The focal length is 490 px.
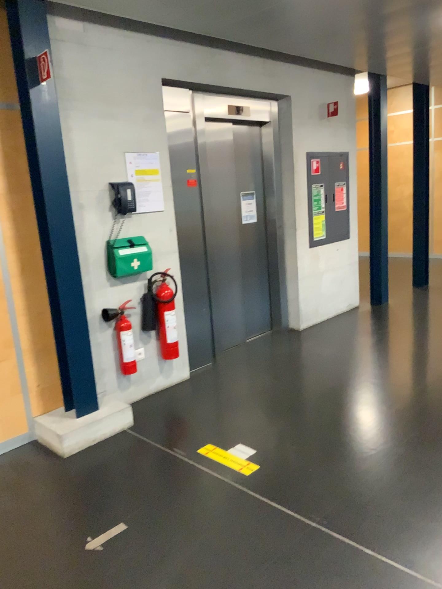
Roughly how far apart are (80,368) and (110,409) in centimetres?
39

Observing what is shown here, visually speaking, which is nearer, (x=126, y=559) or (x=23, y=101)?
(x=126, y=559)

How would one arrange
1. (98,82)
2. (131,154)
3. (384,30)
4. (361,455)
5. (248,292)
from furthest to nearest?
(248,292) > (384,30) > (131,154) > (98,82) > (361,455)

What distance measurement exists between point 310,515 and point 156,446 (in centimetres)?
106

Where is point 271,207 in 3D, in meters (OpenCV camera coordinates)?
(0.52, -0.82, 4.97)

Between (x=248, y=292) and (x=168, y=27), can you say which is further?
(x=248, y=292)

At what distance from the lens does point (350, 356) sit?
416 centimetres

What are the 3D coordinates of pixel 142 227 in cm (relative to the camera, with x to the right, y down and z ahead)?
(-56, -44, 358)

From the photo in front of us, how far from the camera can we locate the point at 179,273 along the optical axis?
12.7ft

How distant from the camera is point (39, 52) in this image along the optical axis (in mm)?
2719

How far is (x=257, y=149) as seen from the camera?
4.84 m

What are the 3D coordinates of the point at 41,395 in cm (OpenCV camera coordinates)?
(-116, 70, 318)

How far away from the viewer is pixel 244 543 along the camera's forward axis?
2.08 meters

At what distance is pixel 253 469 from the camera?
263 cm

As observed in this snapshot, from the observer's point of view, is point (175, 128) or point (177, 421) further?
point (175, 128)

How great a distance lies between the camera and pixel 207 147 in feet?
13.9

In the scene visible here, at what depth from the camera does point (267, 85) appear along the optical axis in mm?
4430

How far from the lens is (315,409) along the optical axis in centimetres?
326

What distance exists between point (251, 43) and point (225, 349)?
2.63 m

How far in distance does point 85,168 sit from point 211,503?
217cm

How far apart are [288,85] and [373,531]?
3.87 meters

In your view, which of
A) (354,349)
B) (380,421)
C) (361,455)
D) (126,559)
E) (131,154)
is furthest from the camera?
(354,349)

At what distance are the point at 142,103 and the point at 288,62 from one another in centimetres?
172
